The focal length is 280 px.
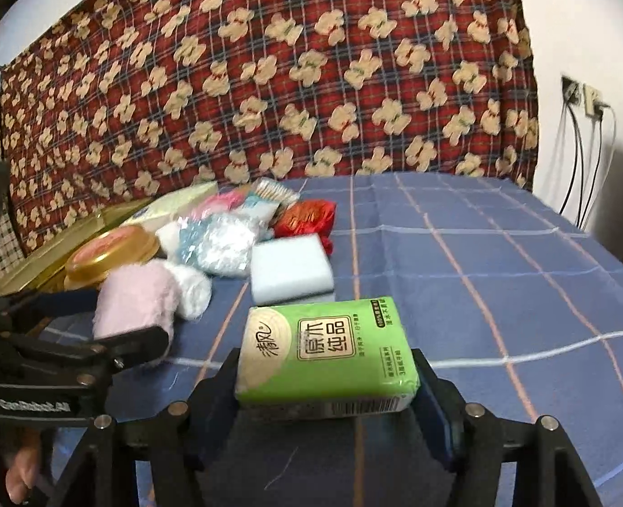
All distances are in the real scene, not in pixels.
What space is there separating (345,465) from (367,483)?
1.2 centimetres

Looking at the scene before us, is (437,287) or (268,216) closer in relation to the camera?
(437,287)

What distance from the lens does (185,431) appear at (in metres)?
0.063

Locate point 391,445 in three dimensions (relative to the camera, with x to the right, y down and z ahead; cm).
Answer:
(3.3, 8.0, 9.3)

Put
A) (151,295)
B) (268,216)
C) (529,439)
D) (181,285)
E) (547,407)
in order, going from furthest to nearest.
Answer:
1. (268,216)
2. (181,285)
3. (151,295)
4. (547,407)
5. (529,439)

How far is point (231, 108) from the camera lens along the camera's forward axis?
19.71 inches

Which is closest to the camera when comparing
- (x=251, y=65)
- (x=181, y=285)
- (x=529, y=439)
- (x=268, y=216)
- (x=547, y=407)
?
(x=529, y=439)

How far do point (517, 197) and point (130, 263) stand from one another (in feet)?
1.799

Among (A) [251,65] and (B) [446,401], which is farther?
(A) [251,65]

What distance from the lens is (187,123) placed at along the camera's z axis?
1.685 ft

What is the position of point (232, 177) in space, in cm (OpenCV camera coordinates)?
(-17.5, -16.9, 58.6)

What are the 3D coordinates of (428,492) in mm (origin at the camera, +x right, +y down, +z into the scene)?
(44, 90, 70)

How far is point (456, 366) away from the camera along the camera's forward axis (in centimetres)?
12.4

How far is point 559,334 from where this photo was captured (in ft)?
0.406

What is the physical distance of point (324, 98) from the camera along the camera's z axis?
49.1 cm

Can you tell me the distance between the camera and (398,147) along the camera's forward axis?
518mm

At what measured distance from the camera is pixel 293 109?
50.5cm

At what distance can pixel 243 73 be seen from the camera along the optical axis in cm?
46.1

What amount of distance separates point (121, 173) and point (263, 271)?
0.641m

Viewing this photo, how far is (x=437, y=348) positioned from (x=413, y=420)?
49 mm

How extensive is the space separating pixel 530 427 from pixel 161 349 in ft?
0.558

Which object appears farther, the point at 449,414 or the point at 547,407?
the point at 547,407

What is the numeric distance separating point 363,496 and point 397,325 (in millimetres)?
72
